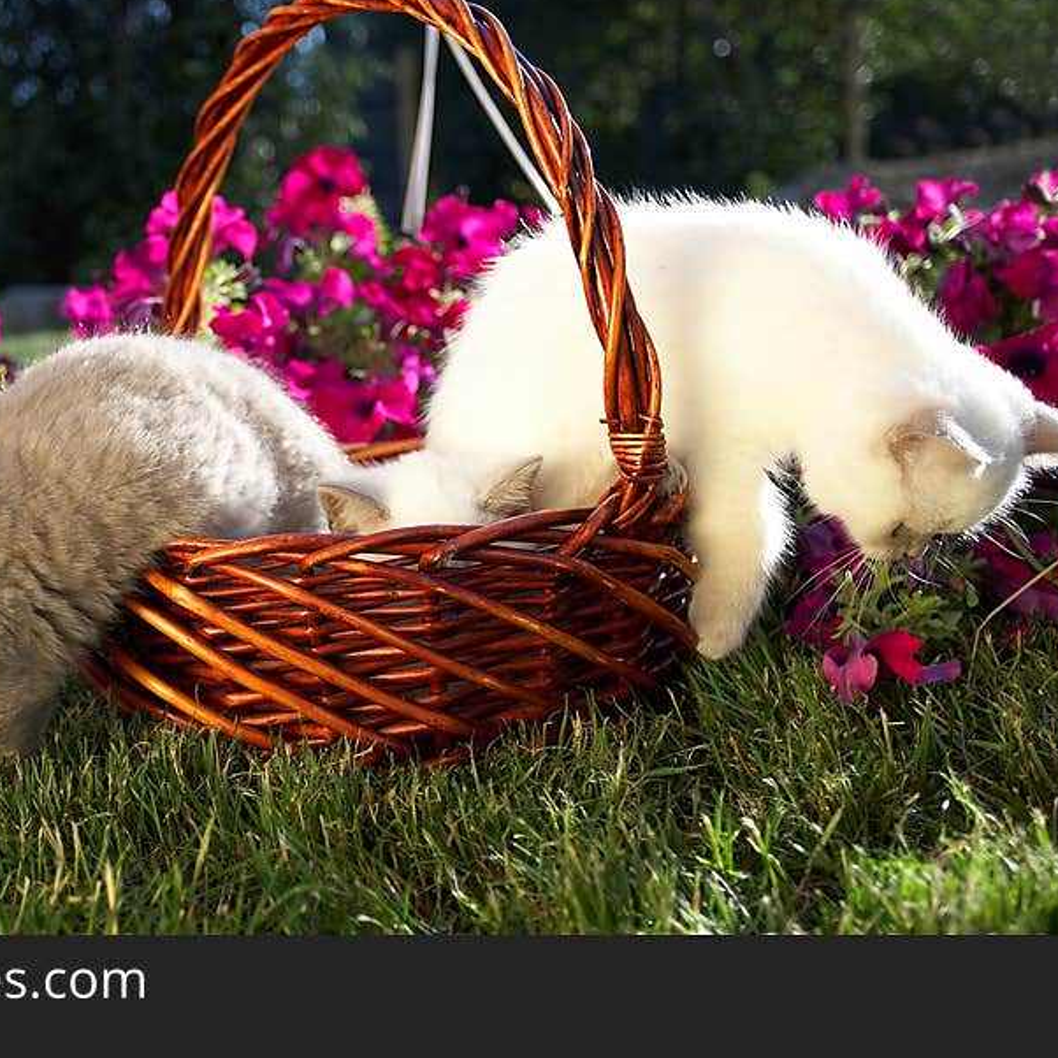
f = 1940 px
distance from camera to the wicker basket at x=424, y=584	75 centimeters
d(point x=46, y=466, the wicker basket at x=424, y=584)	17 centimeters
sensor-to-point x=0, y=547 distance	78 centimeters
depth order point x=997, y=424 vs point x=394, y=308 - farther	Point x=394, y=308
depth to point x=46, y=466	80 centimeters
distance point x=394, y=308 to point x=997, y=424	43 centimeters
